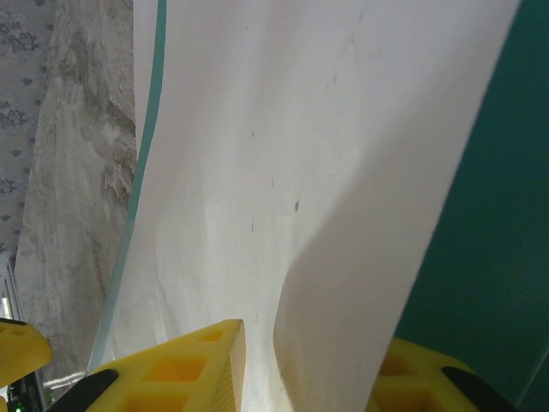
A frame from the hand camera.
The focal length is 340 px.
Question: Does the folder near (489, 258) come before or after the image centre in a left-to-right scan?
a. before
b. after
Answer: b. after

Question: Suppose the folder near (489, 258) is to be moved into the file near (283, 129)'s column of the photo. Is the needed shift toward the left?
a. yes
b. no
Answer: a. yes

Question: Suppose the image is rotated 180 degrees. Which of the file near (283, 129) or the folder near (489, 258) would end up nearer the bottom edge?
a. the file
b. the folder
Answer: a. the file

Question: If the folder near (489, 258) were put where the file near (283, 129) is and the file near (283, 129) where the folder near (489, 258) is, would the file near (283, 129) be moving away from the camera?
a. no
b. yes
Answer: a. no

